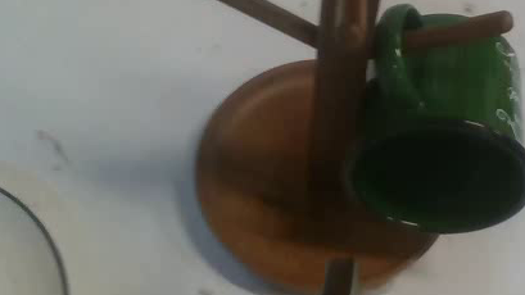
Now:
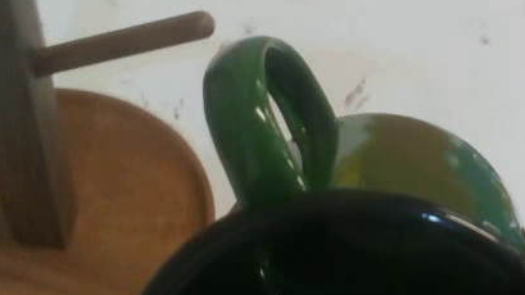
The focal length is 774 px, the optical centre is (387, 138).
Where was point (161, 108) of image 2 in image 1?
hidden
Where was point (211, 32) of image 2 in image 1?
[509, 29]
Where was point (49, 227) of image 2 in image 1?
[336, 173]
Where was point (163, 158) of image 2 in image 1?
hidden
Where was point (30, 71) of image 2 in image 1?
[368, 56]
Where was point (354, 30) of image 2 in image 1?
out of view
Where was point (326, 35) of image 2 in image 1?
out of view
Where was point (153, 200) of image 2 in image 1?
hidden
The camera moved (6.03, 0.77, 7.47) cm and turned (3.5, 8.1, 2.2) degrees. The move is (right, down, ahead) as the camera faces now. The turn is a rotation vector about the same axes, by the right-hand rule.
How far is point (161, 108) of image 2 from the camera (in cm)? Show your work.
In image 1: hidden, so can't triangulate
Depth by eye ≈ 42.6 cm
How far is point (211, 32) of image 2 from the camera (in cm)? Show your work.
In image 1: (509, 29)
Lens distortion: small
Corrected for the turn = (509, 29) rotated by (-3.5, -8.1, -2.2) degrees = (395, 75)
Shift in x = 395 - 211 = 184 px
Pixels from centre = 395 - 387 = 8 px
Depth = (focal length · move right - pixels from centre · move ahead) / shift = (774 · 6.03 - 8 · 7.47) / 184 = (4667.22 - 59.76) / 184 = 4607.46 / 184 = 25.0 cm
